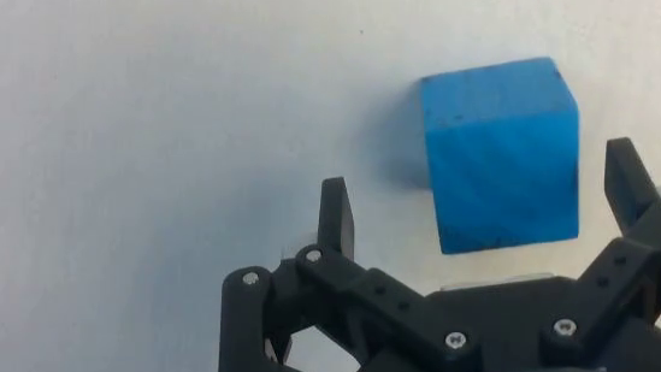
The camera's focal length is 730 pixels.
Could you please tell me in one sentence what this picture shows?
A black robotic gripper is open near a blue block on a pale surface.
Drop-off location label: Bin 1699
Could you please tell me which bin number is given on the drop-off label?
The drop-off label gives bin number 1699.
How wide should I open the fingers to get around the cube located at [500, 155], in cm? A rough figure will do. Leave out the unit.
5
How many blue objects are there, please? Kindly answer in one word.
One
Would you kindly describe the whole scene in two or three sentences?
A blue block with slightly worn edges rests on a plain, whitish surface. A black mechanical gripper with silver screws reaches in from the bottom of the view, with its fingers spread to either side of the block. Soft shadows fall across the surface on the left.
